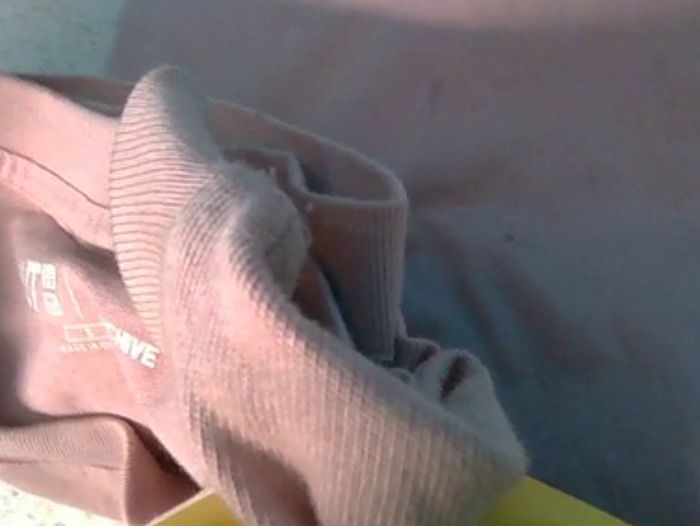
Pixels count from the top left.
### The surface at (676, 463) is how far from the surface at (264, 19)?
8.1in

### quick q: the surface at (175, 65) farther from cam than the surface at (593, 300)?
Yes

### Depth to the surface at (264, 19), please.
10.8in

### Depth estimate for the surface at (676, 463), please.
6.6in

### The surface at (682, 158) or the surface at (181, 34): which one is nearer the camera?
The surface at (682, 158)

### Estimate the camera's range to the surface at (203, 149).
3.0in

